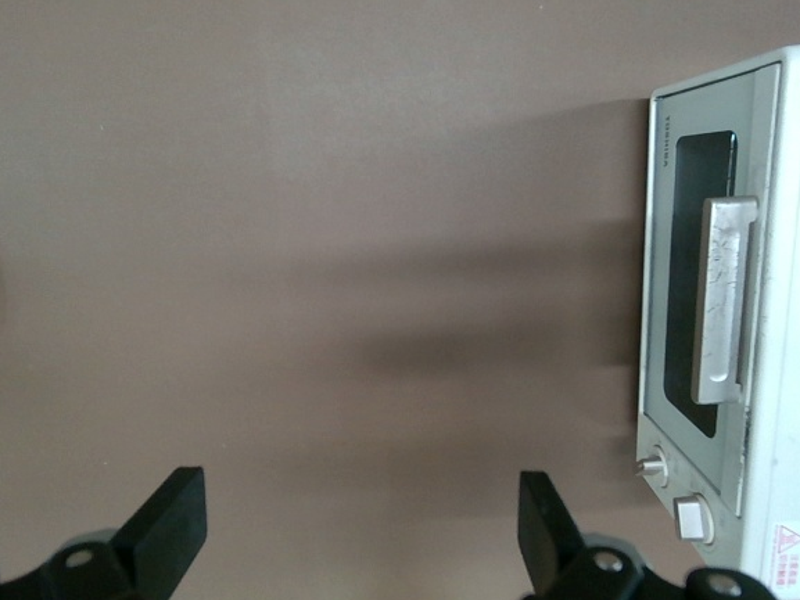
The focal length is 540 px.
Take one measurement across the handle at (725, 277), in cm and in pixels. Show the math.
True span: about 13.7 cm
Edge pixels: (718, 403), (731, 197)
Span in pixels = sqrt((731 - 718)^2 + (403 - 197)^2) = 206 px
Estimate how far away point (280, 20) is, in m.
0.481
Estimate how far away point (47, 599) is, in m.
0.086
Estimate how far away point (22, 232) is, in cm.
52.5
